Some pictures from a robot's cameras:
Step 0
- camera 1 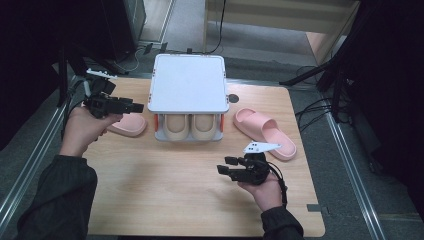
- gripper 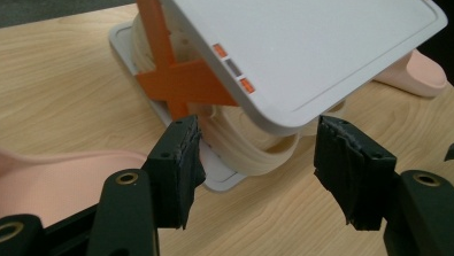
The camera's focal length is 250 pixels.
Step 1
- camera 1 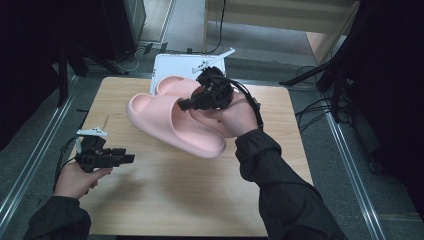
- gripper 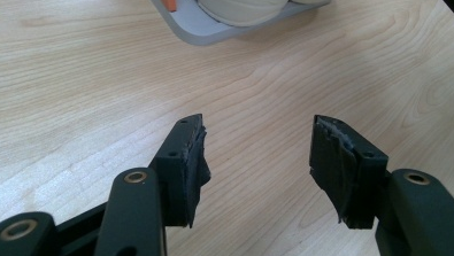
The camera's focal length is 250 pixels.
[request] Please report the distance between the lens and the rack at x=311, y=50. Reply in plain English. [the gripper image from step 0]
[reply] 16.8cm, roughly.
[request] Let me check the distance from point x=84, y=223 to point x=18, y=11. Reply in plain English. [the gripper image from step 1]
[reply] 18.4cm
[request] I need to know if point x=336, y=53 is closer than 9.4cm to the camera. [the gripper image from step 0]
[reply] no
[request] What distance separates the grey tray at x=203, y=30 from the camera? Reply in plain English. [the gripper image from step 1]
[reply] Approximately 21.3cm.
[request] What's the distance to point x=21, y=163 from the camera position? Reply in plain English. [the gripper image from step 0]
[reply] 21.8cm, roughly.
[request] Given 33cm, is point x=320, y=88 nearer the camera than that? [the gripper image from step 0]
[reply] yes
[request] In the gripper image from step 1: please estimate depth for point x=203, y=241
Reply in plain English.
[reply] About 15.9cm.
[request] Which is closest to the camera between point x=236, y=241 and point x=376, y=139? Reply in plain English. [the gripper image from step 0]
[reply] Point x=236, y=241 is the nearer one.
